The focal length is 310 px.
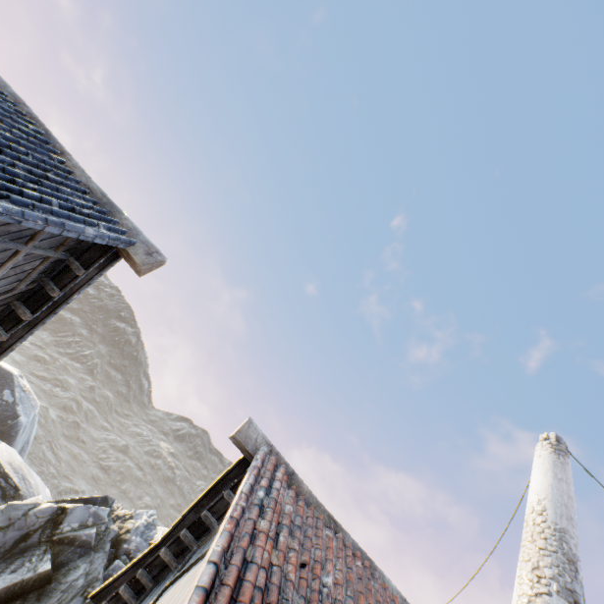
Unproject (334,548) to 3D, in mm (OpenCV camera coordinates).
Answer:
(436, 3329, 4195)

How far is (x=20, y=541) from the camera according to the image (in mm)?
8098

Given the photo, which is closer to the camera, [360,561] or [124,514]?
[360,561]

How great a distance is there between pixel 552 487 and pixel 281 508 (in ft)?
23.9

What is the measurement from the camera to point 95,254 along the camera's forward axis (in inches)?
172

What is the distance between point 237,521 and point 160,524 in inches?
2629

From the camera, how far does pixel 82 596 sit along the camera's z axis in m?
7.54

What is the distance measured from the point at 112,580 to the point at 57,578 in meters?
5.37

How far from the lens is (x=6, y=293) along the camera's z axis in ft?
13.2

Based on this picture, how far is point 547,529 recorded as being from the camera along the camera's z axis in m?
6.62

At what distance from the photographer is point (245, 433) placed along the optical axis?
4.56 metres

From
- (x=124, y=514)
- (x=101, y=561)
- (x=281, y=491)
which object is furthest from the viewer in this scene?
(x=124, y=514)

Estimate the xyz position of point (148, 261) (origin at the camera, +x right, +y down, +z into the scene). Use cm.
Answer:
(-208, -54, 429)

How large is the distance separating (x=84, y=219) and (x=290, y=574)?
4472mm

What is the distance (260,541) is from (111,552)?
910cm

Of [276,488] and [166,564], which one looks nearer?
[276,488]

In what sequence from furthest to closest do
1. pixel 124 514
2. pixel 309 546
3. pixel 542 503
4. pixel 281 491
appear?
pixel 124 514
pixel 542 503
pixel 281 491
pixel 309 546

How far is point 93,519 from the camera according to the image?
363 inches

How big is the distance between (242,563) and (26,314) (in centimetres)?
408

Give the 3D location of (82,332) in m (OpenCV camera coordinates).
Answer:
(-55.16, 7.77, 79.46)

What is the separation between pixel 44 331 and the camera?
227ft

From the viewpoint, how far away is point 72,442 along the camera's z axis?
155ft

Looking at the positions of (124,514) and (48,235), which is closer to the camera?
(48,235)
